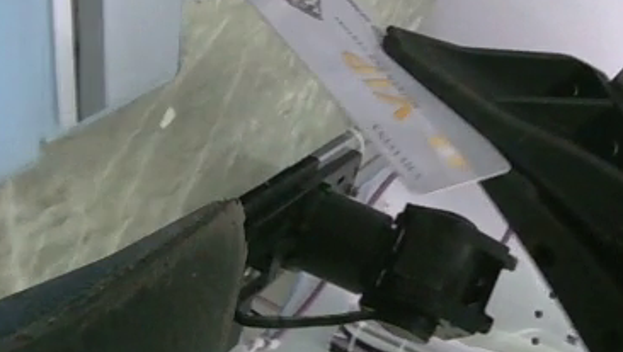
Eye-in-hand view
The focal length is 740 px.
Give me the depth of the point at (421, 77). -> approx. 0.217 meters
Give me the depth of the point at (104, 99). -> approx. 0.273 meters
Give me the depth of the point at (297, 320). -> approx. 0.578 meters
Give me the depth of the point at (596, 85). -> approx. 0.239 meters
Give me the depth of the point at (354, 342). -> approx. 0.879 meters
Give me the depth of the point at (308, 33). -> approx. 0.206 meters
